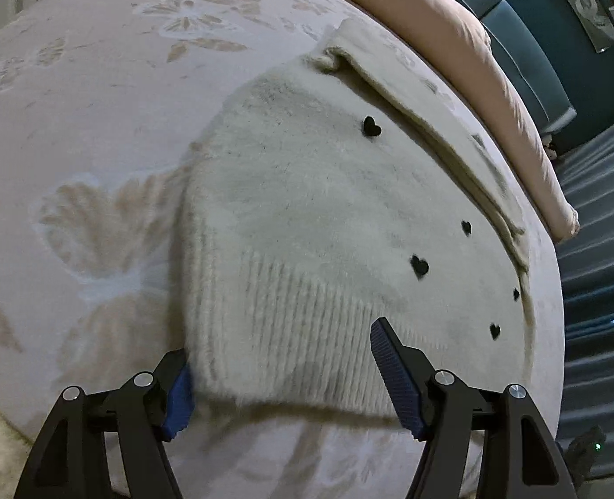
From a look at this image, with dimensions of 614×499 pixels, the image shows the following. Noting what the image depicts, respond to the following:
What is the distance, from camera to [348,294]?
5.80 inches

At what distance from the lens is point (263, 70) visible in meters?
0.188

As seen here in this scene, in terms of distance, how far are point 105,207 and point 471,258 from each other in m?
0.312

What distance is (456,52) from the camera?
516 millimetres

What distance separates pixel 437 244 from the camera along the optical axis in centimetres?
21.9

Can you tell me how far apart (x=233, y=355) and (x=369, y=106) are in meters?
0.245

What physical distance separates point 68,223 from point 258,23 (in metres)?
0.272

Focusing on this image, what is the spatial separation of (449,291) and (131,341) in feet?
0.749

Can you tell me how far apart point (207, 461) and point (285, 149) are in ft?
0.575

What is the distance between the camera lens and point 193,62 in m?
0.152

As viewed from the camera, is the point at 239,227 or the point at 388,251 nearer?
the point at 239,227

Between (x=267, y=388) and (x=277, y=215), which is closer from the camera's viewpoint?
(x=267, y=388)

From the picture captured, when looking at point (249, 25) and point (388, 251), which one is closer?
point (388, 251)

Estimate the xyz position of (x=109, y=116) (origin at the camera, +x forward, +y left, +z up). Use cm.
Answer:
(10.9, 11.1, 7.7)

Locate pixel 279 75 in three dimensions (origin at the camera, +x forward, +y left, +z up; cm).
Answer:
(17.2, 1.9, 13.0)

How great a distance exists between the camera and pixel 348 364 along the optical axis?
5.35 inches

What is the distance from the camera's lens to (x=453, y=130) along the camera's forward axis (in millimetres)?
322

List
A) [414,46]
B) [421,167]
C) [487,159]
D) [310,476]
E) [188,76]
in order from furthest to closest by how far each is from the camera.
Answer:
1. [414,46]
2. [487,159]
3. [421,167]
4. [188,76]
5. [310,476]

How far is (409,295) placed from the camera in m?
0.177

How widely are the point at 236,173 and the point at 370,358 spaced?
0.126 metres

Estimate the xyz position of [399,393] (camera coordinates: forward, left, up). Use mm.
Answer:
(82, -34, -51)

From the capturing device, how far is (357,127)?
205 millimetres

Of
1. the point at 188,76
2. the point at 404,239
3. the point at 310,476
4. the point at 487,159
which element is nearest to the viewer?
the point at 310,476
